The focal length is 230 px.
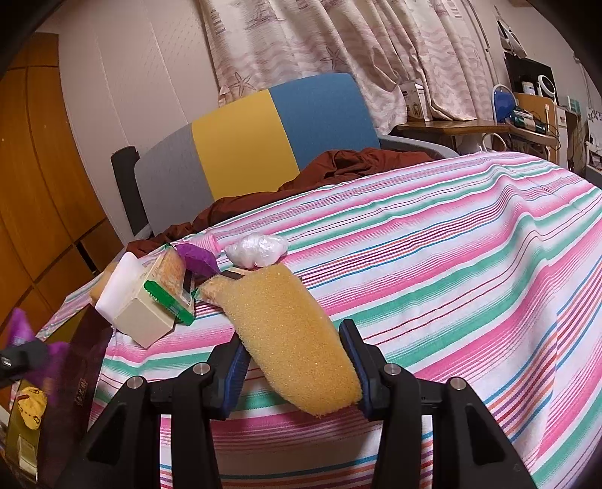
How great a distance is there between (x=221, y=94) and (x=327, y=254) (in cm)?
113.5

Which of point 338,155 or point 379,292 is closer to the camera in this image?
point 379,292

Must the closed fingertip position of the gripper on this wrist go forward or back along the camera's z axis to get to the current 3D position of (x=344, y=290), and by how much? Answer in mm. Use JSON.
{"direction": "forward", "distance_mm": 62}

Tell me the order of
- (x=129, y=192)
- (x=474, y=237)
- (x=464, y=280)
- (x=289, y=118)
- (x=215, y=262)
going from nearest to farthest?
(x=464, y=280)
(x=474, y=237)
(x=215, y=262)
(x=289, y=118)
(x=129, y=192)

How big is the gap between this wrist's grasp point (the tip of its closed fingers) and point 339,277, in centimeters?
9.0

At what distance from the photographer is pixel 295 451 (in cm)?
9.3

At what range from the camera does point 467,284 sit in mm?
146

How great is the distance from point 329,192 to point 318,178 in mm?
163

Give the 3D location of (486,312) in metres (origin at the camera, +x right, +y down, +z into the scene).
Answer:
(0.135, 0.034, 0.120)

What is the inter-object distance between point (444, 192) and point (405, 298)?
22.0cm

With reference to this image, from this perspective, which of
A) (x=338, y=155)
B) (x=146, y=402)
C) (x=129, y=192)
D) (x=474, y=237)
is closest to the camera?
(x=146, y=402)

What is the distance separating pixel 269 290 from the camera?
0.302ft

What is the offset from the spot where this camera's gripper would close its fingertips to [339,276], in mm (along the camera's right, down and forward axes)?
(39, -25, 78)

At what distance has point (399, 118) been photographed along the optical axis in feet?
2.987

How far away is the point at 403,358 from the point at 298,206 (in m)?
0.308

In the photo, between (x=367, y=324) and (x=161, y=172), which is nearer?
(x=367, y=324)

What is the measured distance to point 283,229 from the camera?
0.327 m

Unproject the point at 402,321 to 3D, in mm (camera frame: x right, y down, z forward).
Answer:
(75, 40, 146)

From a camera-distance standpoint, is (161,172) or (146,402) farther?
(161,172)

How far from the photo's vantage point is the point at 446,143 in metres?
0.676

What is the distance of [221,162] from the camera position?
859mm

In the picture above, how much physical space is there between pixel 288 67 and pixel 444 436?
1289mm

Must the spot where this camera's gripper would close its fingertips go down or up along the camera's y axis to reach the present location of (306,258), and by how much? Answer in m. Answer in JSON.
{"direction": "up", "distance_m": 0.041}

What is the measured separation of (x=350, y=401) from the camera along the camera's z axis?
7.0 cm

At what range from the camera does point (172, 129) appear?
3.184 ft

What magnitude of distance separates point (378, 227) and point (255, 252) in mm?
143

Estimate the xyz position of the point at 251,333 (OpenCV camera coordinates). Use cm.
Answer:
(-1.7, 2.7, 8.7)
